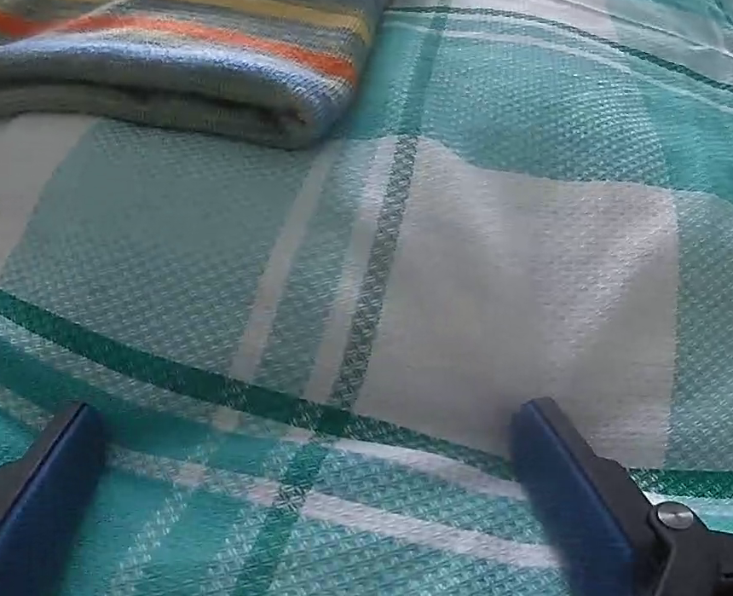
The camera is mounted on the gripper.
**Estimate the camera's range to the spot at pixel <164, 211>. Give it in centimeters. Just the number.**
12.2

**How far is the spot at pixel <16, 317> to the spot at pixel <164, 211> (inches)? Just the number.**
1.8

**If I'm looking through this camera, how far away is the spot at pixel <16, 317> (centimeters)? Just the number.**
10.7

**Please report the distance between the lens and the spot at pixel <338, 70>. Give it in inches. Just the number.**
5.7

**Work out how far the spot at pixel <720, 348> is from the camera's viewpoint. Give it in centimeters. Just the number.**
10.2

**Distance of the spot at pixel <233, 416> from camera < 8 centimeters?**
no

